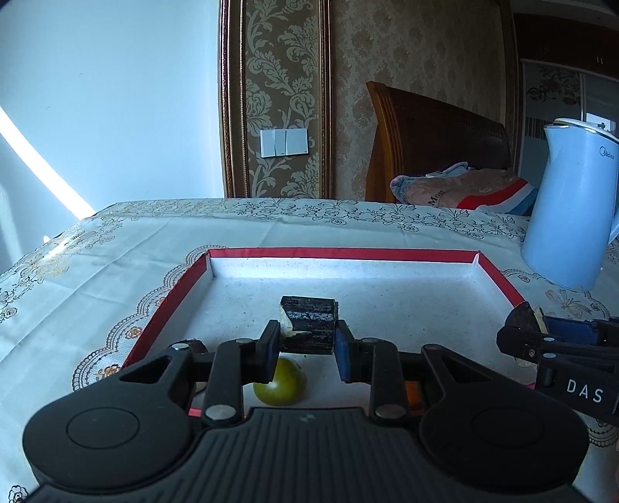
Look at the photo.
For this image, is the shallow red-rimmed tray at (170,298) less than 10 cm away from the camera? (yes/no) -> no
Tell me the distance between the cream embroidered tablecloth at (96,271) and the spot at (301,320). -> approximately 35 cm
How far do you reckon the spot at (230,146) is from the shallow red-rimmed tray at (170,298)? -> approximately 68 cm
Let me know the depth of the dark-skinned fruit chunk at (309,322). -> approximately 14 cm
